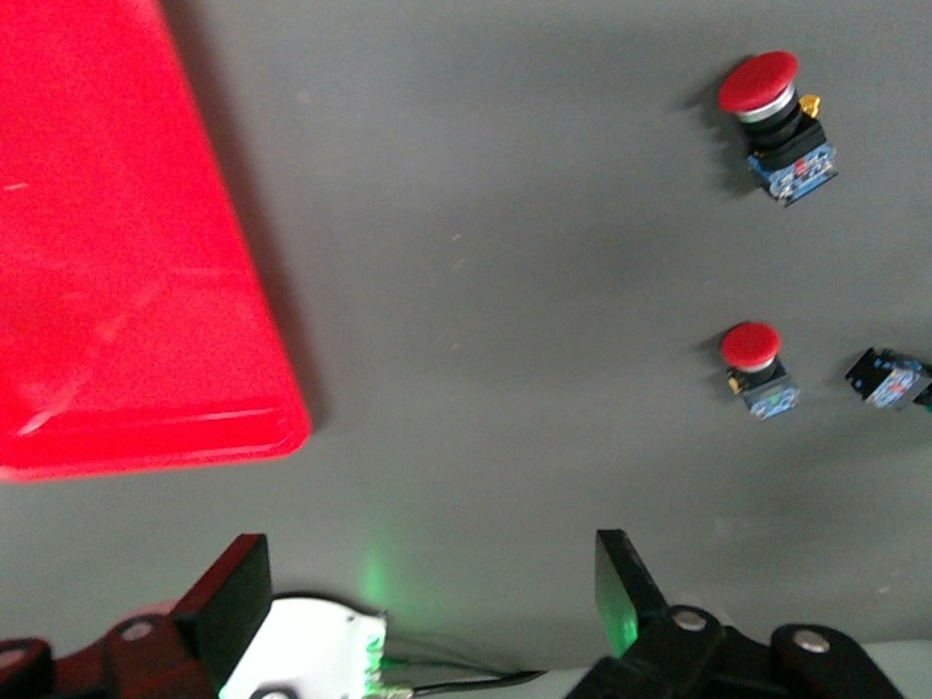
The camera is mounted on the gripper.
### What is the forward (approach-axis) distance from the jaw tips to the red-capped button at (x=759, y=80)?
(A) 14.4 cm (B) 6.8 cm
(A)

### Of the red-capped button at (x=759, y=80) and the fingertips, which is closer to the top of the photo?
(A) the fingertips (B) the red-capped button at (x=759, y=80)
(B)

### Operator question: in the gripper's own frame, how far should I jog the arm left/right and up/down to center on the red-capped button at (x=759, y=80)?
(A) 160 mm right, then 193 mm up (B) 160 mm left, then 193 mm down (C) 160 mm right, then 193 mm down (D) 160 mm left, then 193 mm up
(A)

